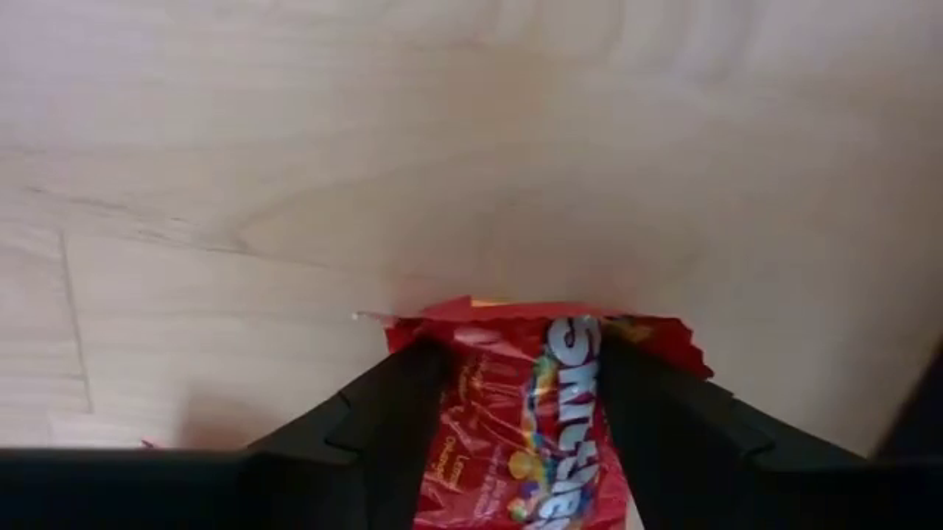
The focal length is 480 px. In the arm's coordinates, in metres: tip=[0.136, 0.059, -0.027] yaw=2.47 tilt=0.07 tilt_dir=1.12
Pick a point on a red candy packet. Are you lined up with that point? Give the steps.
Red candy packet: pixel (522, 465)
Going straight down, the gripper lands at: (516, 349)
Gap right in the image ≈ 0.000 m
Gap up in the image ≈ -0.014 m
Image right, in the arm's axes = (cos(yaw), sin(yaw)) = (cos(2.47), sin(2.47)) = (-0.783, 0.622)
Image up, in the arm's axes = (-sin(yaw), cos(yaw)) = (-0.622, -0.783)
Move = gap right * image right + gap up * image up = 0.000 * (-0.783, 0.622) + (-0.014) * (-0.622, -0.783) = (0.009, 0.011) m
New position = tip + move = (0.136, 0.059) + (0.009, 0.011) = (0.145, 0.070) m
Length of the move = sqrt(0.009^2 + 0.011^2) = 0.014 m
Lined up (within 0.02 m)? 0.014 < 0.02, so yes
